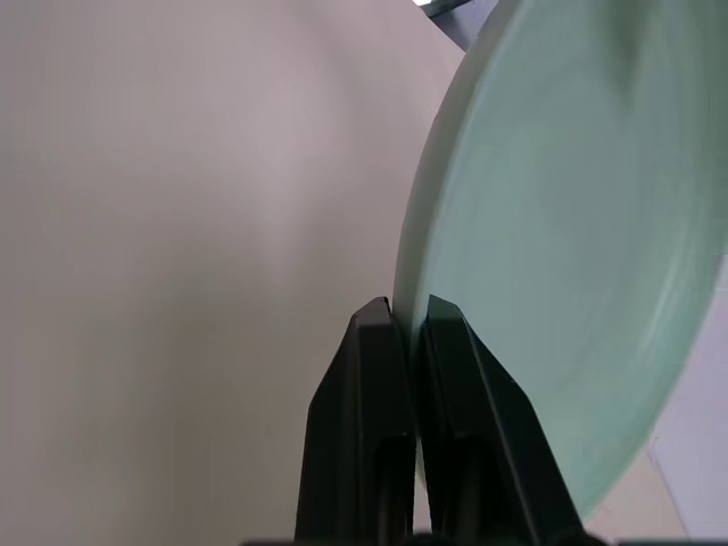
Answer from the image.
Question: Which is the closer of the two, the spot at (706, 295) or the spot at (536, 52)? Reply in plain English.
Answer: Looking at the spot at (706, 295) and the spot at (536, 52), what sits nearer the lens is the spot at (536, 52).

Question: Which is the closer of the two, the spot at (638, 370) or the spot at (594, 127)? Reply in plain English.
Answer: Looking at the spot at (638, 370) and the spot at (594, 127), what sits nearer the lens is the spot at (594, 127).

Question: Which is the closer of the two, the spot at (528, 172) or the spot at (366, 378)? Reply in plain English.
Answer: Looking at the spot at (528, 172) and the spot at (366, 378), what sits nearer the lens is the spot at (366, 378).

Question: How distant is the spot at (638, 370) from the spot at (528, 172)? Reply in plain English.
Answer: The direct distance between the spot at (528, 172) and the spot at (638, 370) works out to 11.0 centimetres.

Question: The spot at (536, 52) from the spot at (600, 129), distance? Reply in plain English.
Answer: From the spot at (536, 52) to the spot at (600, 129) it is 4.7 centimetres.

Question: What's the depth to the spot at (600, 129)? Reply in plain English.
Answer: Relative to the camera, the spot at (600, 129) sits at a depth of 14.1 centimetres.

